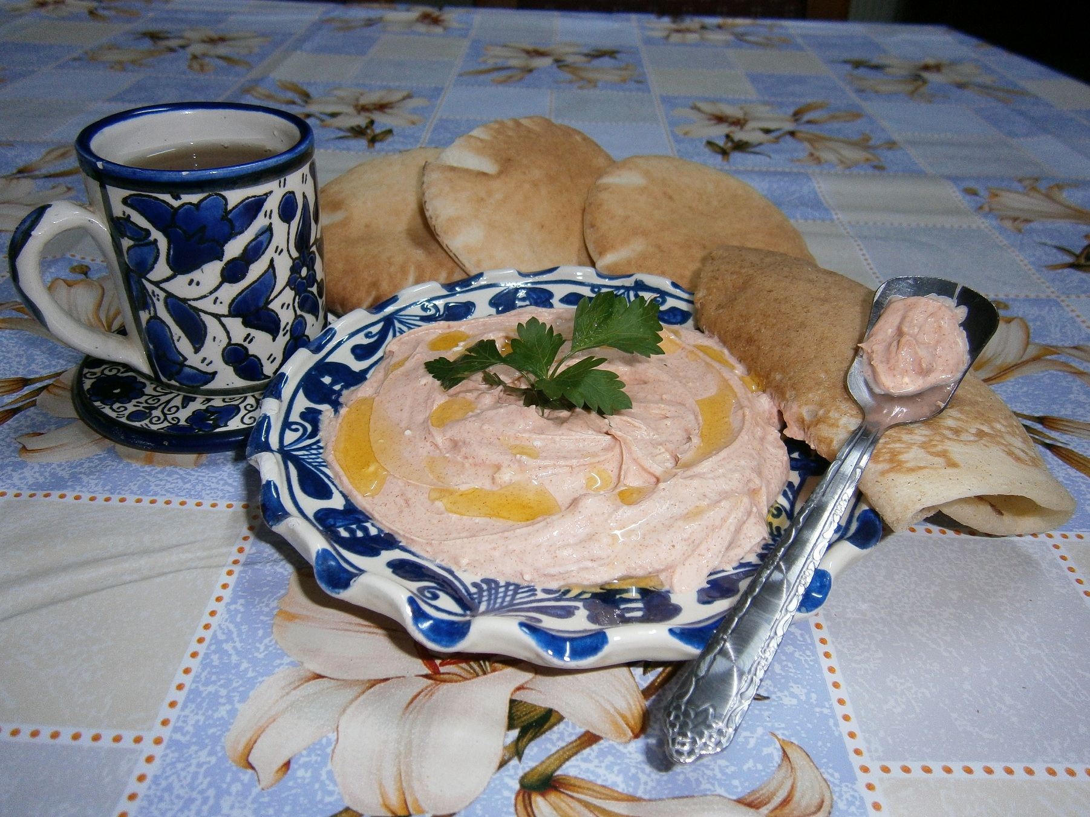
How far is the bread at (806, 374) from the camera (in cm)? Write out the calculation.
Edges: (717, 247), (1040, 531)
Real size across the view ≈ 17.5 cm
Size in pixels = sqrt((1040 - 717)^2 + (531 - 247)^2) = 430 px
Focal length ≈ 820 px
Depth = focal length * real size / size in pixels = 820 * 17.5 / 430 = 33.4 cm
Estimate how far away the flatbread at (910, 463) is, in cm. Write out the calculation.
Edges: (716, 248), (1037, 532)
Real size across the view ≈ 17.4 cm
Size in pixels = sqrt((1037 - 716)^2 + (532 - 248)^2) = 429 px
Depth = focal length * real size / size in pixels = 820 * 17.4 / 429 = 33.3 cm
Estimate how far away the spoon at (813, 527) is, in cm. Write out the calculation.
Edges: (970, 287), (669, 752)
Real size across the view ≈ 16.7 cm
Size in pixels = sqrt((970 - 669)^2 + (752 - 287)^2) = 554 px
Depth = focal length * real size / size in pixels = 820 * 16.7 / 554 = 24.7 cm
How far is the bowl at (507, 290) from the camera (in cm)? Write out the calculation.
Edges: (265, 519), (879, 519)
Real size across the view ≈ 22.1 cm
Size in pixels = 879 - 265 = 614 px
Depth = focal length * real size / size in pixels = 820 * 22.1 / 614 = 29.5 cm
